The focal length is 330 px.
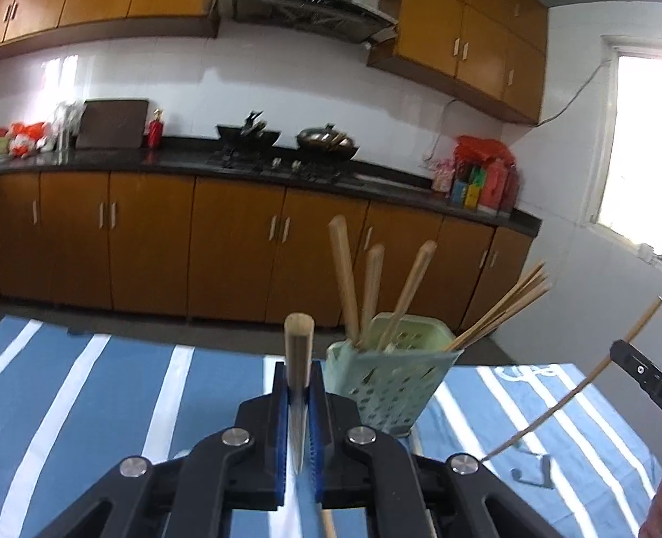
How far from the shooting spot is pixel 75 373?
1.043 ft

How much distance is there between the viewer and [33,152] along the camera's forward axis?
122.2 centimetres

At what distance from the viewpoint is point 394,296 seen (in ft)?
5.669

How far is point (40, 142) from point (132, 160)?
831 millimetres

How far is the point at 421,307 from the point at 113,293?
5.308 ft

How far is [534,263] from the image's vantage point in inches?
71.91

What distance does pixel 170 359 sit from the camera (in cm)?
40.5

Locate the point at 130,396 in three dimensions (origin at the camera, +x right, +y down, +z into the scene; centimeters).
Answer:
(-23.8, 15.2, 32.4)

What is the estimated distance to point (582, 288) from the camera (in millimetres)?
1464

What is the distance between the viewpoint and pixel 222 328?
1.552m

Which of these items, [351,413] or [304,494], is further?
[304,494]

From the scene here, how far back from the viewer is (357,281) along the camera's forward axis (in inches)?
64.40

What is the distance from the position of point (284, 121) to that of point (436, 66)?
3.013 feet

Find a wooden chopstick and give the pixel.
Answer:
[298, 349]

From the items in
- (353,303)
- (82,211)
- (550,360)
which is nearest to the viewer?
(353,303)

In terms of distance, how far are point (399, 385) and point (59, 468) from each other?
0.370 meters

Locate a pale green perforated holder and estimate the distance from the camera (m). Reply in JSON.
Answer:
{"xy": [388, 385], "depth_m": 0.324}

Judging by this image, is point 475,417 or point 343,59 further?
point 343,59

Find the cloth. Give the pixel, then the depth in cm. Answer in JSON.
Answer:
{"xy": [83, 425], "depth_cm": 25.9}

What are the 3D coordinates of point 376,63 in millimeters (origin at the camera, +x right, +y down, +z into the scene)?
(290, -1196, 1656)
